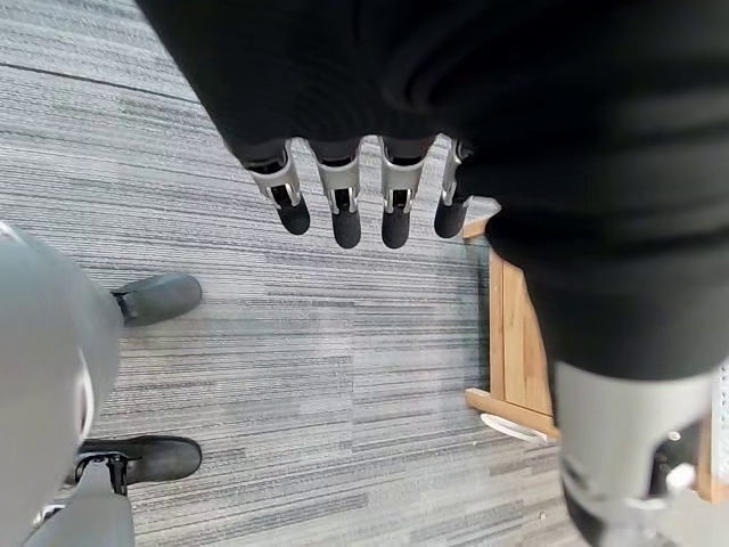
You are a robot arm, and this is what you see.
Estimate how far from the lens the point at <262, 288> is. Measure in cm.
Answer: 59.2
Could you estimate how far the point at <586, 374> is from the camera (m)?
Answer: 0.070
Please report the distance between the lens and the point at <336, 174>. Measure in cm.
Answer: 14.1
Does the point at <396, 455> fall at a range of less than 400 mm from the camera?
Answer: No.
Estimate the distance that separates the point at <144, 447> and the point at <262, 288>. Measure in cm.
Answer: 28.3
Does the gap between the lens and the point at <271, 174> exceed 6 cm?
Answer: Yes.
